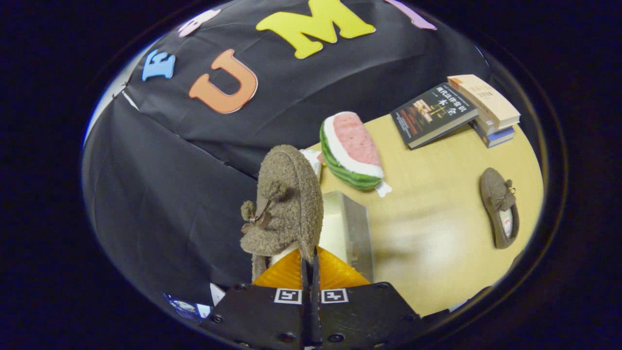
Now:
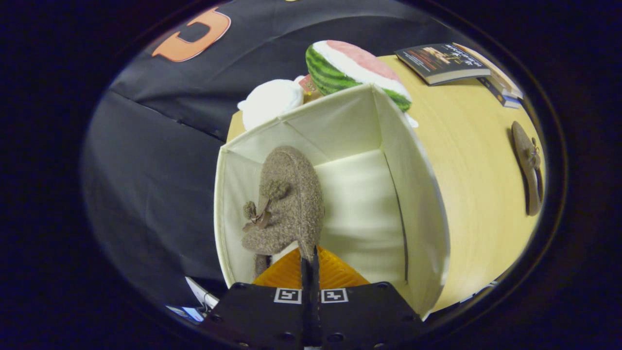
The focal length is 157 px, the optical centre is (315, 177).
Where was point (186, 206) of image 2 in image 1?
[227, 229]
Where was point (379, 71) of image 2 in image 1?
[360, 158]
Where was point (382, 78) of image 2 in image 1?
[362, 164]
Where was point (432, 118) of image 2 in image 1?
[405, 183]
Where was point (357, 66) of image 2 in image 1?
[347, 156]
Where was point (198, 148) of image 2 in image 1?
[241, 186]
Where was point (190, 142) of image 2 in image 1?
[235, 180]
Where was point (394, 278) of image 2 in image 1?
hidden
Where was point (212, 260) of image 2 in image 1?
[240, 273]
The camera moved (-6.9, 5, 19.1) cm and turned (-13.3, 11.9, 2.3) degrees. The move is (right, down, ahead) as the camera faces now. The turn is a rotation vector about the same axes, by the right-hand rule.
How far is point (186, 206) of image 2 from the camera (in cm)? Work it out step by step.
Same point in image 1: (227, 229)
Lens distortion: too large to triangulate
Estimated depth ~ 53.3 cm
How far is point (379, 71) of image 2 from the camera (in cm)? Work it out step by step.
Same point in image 1: (360, 158)
Lens distortion: too large to triangulate
Estimated depth ~ 16.9 cm
